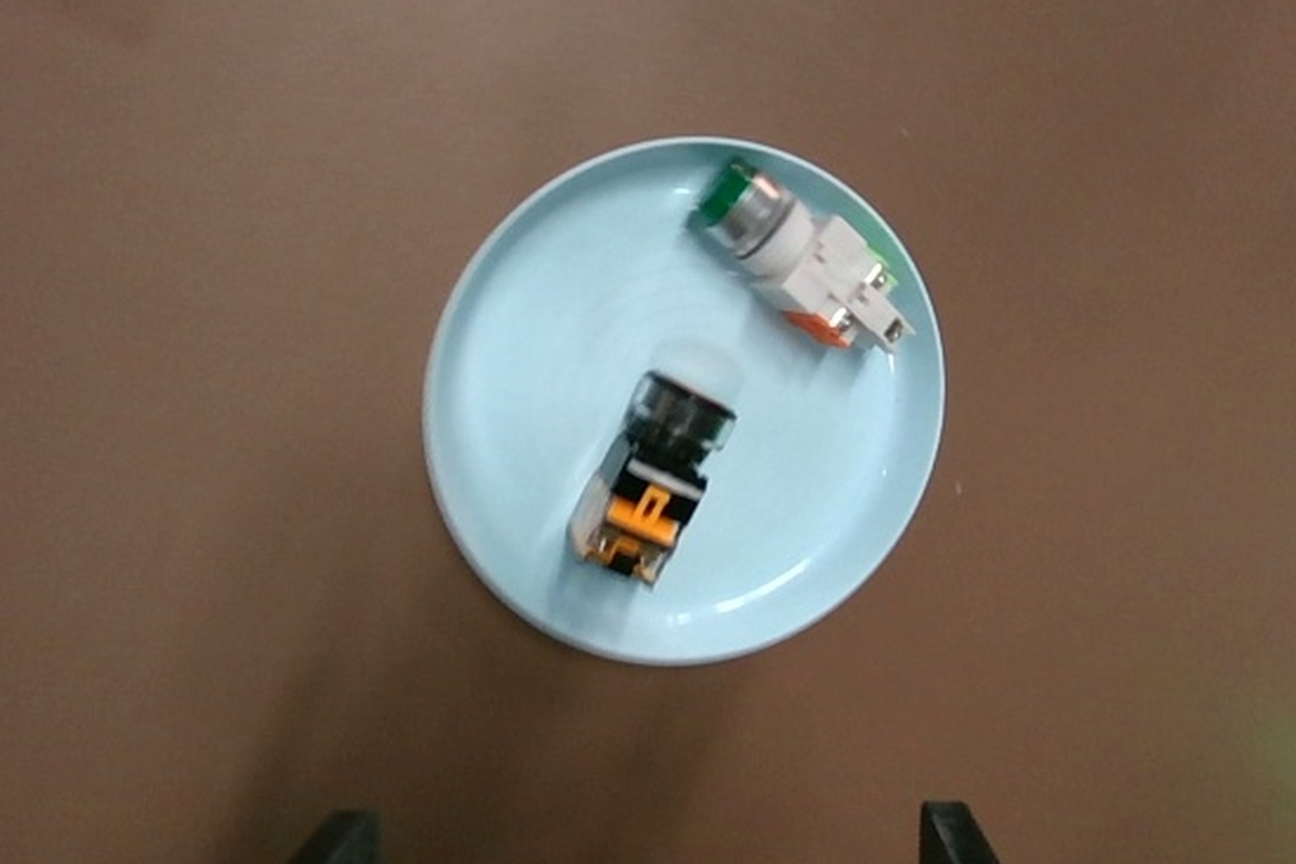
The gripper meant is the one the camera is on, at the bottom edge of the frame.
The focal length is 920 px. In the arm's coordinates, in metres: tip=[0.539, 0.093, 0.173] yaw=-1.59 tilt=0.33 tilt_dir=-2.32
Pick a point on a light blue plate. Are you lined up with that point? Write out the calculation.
Light blue plate: pixel (594, 288)
Where the gripper would land: (561, 512)
Error right in the picture ≈ 0.016 m
Error up in the picture ≈ 0.078 m
Picture right, in the arm's axes = (cos(yaw), sin(yaw)) = (cos(-1.59), sin(-1.59)) = (-0.019, -1.000)
Picture up, in the arm's axes = (-sin(yaw), cos(yaw)) = (1.000, -0.019)
Move = error right · picture right + error up · picture up = 0.016 · (-0.019, -1.000) + 0.078 · (1.000, -0.019) = (0.078, -0.017) m
New position = tip + move = (0.539, 0.093) + (0.078, -0.017) = (0.617, 0.076) m
Distance to move = √(0.078² + (-0.017)²) = 0.080 m
Lined up (within 0.02 m)? 0.080 ≥ 0.02, so no
